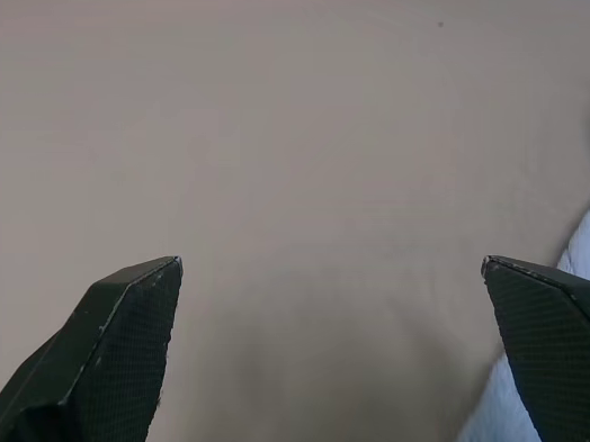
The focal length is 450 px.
(1) Could you check which is nearer to the camera, the spot at pixel (551, 340) or the spot at pixel (332, 403)? Answer in a sentence.
Solution: Of the spot at pixel (551, 340) and the spot at pixel (332, 403), the one in front from the camera's view is the spot at pixel (551, 340).
(2) Please compute the straight-line distance between the spot at pixel (332, 403) and the spot at pixel (551, 340). Give it in mm. Answer in a sentence.
Solution: Measured in 3D, the distance from the spot at pixel (332, 403) to the spot at pixel (551, 340) is 78 millimeters.
(3) What distance separates the spot at pixel (109, 333) from the spot at pixel (566, 277)? Give it in mm. Answer in a sentence.
Solution: As the crow flies, the spot at pixel (109, 333) to the spot at pixel (566, 277) is 80 millimeters.
(4) From where this photo was taken, how far away is the spot at pixel (291, 322)? Give it in mm. Answer in a sentence.
Solution: Relative to the camera, the spot at pixel (291, 322) sits at a depth of 160 millimeters.
(5) If you measured straight from the spot at pixel (242, 378) to the spot at pixel (149, 271) with a ruler, what would you get? Give it in mm. Answer in a sentence.
Solution: The actual distance between the spot at pixel (242, 378) and the spot at pixel (149, 271) is close to 67 millimeters.
